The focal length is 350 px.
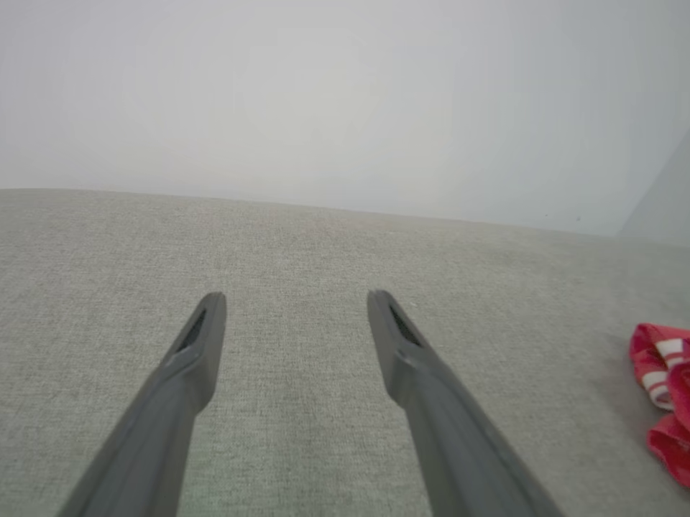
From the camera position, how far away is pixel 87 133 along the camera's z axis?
0.439m

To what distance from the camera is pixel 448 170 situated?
0.584m

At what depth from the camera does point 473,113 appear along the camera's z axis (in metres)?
0.536

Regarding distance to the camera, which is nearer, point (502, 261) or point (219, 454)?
point (219, 454)

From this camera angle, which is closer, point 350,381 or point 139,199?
point 350,381

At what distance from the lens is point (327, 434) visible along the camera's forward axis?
0.167 metres

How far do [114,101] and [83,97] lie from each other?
40 millimetres

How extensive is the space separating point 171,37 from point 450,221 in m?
0.394

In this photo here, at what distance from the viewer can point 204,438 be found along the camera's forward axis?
0.504 ft

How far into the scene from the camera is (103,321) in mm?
193

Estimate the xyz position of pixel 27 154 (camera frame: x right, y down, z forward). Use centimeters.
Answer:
(-44.5, -14.7, 43.7)

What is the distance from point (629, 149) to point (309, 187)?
1.754 feet

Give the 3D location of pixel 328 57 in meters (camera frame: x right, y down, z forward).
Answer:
(-0.022, -0.259, 0.448)

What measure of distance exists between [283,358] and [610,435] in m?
0.175

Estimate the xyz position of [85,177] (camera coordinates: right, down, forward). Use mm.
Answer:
(-377, -119, 469)

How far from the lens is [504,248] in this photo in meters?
0.360

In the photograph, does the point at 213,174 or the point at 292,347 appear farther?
the point at 213,174

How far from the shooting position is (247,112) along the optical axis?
0.469 m

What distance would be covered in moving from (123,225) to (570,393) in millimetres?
338

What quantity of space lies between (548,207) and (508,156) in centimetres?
14.4

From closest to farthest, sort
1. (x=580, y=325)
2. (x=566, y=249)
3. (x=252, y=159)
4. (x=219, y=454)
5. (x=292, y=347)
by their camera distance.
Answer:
(x=219, y=454) < (x=292, y=347) < (x=580, y=325) < (x=566, y=249) < (x=252, y=159)

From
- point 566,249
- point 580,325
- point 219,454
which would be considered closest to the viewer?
point 219,454

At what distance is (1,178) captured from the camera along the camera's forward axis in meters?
0.446
